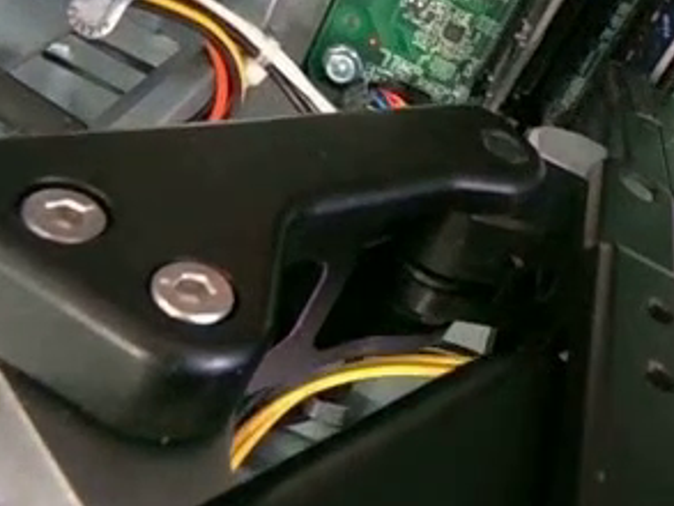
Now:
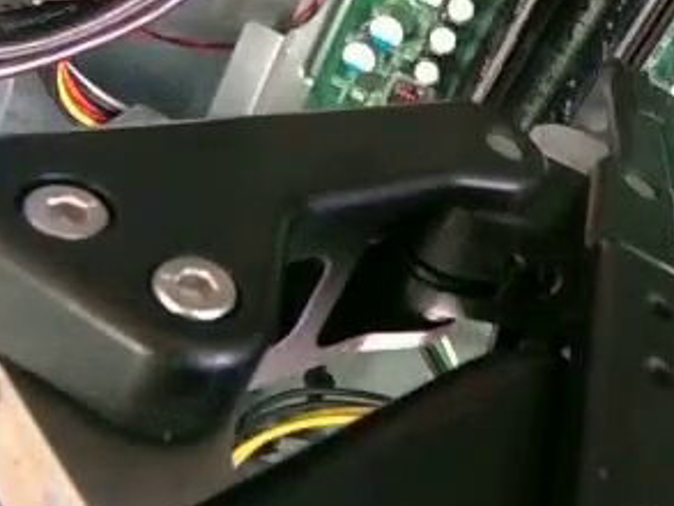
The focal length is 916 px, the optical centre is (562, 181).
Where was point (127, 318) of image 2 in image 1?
on the gripper
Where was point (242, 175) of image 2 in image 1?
on the gripper
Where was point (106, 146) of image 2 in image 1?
on the gripper
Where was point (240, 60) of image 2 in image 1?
out of view
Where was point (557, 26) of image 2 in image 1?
out of view
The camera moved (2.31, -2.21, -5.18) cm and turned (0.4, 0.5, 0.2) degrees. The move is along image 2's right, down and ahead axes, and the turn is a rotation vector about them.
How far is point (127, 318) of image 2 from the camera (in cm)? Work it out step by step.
In image 1: it moves with the camera, so can't triangulate
Depth ≈ 6.9 cm
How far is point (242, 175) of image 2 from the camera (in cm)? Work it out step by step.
In image 1: it moves with the camera, so can't triangulate
Depth ≈ 8.9 cm
